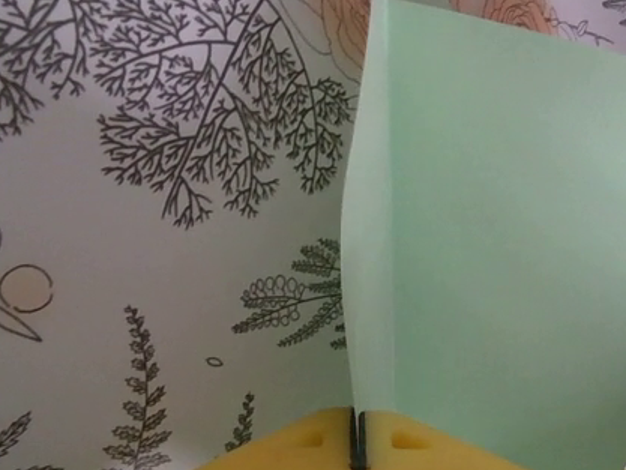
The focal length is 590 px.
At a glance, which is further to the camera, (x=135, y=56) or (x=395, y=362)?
(x=395, y=362)

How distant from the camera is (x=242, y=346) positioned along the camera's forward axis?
4.30 inches

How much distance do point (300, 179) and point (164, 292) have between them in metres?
0.033

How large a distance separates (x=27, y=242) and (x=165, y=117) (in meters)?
0.029

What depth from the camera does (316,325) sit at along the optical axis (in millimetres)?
118

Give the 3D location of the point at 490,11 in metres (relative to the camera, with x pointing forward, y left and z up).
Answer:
(0.140, -0.043, 0.055)

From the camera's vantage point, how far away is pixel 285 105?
0.365ft

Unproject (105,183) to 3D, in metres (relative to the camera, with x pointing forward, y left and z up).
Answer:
(0.095, 0.033, 0.008)

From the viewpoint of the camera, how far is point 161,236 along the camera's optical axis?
3.94 inches

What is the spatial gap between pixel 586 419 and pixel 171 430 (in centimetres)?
7.9

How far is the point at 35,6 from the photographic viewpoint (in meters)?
0.088

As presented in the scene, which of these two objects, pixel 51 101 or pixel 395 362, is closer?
pixel 51 101

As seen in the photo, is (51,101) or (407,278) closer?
(51,101)

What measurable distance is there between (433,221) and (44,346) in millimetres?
69

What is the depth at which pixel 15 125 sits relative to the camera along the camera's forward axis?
8.8cm

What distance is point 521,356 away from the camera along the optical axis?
0.367 feet

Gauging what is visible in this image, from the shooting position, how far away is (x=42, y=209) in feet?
0.296

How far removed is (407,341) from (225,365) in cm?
3.6

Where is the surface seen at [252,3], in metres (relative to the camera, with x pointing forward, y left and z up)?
(0.107, 0.011, 0.042)

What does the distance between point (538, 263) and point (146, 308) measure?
70 millimetres

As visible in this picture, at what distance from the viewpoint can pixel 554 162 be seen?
0.331ft
